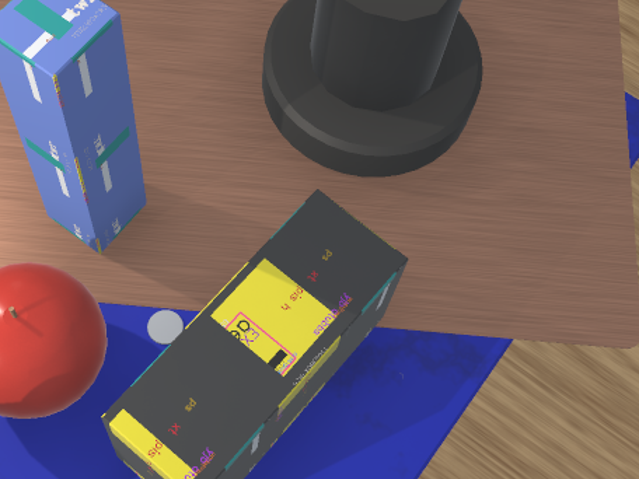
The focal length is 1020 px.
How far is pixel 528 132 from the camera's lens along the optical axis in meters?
0.659

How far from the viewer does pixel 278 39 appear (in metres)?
0.628

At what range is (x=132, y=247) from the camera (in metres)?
0.601

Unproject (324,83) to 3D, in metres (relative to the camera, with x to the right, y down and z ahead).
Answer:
(0.003, -0.093, 0.615)

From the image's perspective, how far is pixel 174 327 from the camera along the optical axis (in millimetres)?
582

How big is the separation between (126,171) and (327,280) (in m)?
0.132

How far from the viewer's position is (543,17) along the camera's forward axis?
27.43 inches

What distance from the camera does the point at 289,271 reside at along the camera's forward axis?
509mm

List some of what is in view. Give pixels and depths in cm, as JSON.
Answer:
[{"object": "coin", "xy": [164, 327], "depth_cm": 58.1}, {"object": "box", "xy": [72, 104], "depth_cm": 45.4}]

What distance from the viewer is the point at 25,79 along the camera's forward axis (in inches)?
17.63

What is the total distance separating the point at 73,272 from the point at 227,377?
15.4 cm

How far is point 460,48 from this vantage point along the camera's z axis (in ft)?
2.093

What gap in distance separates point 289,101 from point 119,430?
0.234m

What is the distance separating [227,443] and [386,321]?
0.157 m

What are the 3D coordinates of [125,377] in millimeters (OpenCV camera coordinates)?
(-109, 77, 569)
